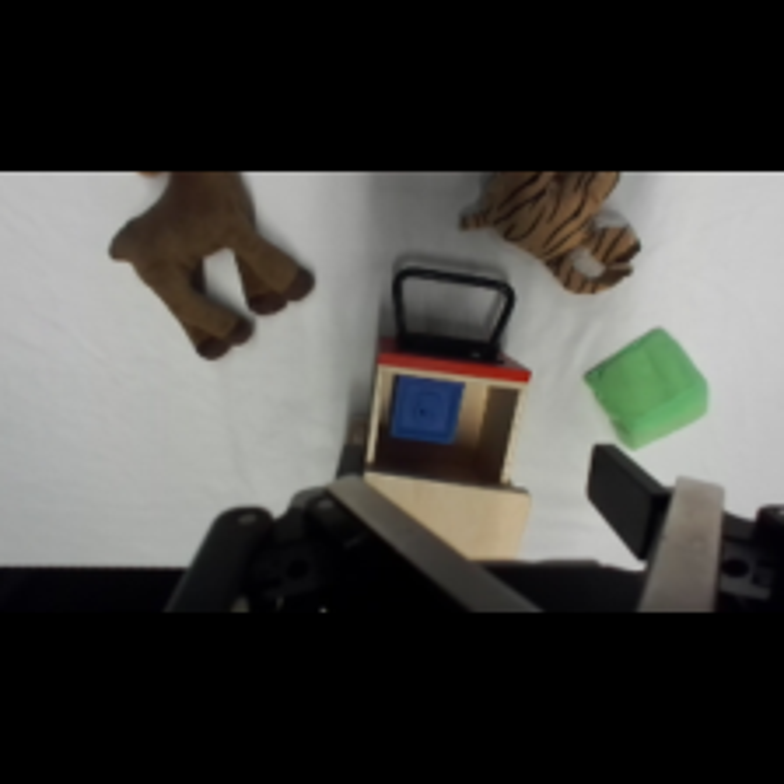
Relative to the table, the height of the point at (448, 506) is 11 centimetres.
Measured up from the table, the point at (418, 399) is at 6 centimetres.
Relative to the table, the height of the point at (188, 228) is 5 centimetres.
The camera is 39 centimetres above the table.
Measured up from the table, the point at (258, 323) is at 0 centimetres.
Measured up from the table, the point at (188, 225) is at 5 centimetres.
